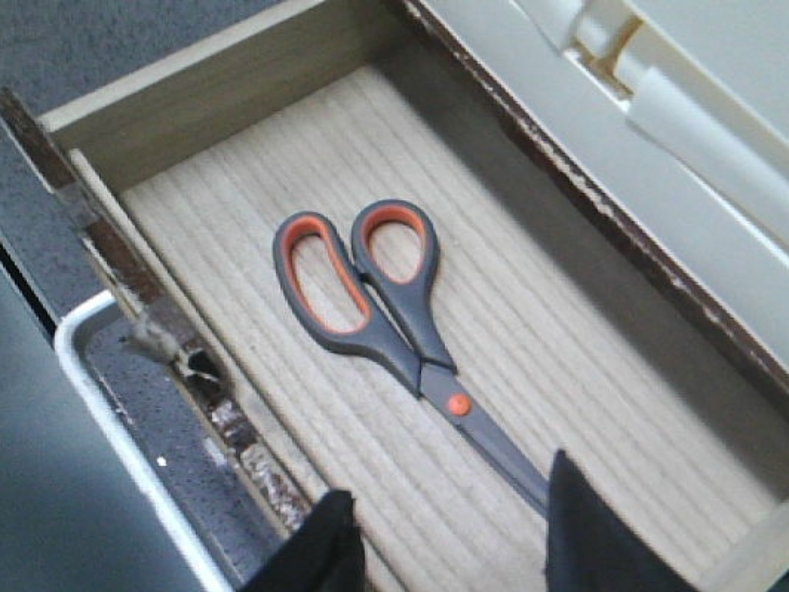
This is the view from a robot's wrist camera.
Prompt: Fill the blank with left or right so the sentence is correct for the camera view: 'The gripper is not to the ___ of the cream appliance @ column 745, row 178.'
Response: right

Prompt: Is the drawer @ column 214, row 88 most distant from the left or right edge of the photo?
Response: right

